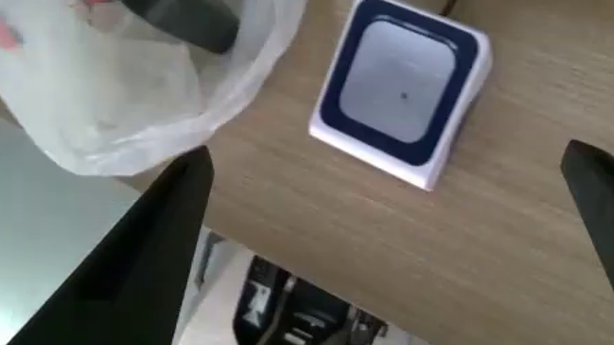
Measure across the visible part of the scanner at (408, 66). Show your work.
Real span ≈ 9.9 cm
Opposite edges: (367, 163), (432, 13)
Span in the image = sqrt((432 - 367)^2 + (163 - 13)^2) = 163 px
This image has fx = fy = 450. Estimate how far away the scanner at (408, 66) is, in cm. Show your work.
Depth = focal length * real span / span in the image = 450 * 9.9 / 163 = 27.3 cm
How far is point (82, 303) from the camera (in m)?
0.075
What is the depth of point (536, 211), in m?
0.306
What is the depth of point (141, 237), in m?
0.089
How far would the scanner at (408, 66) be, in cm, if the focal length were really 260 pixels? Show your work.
Depth = focal length * real span / span in the image = 260 * 9.9 / 163 = 15.8 cm
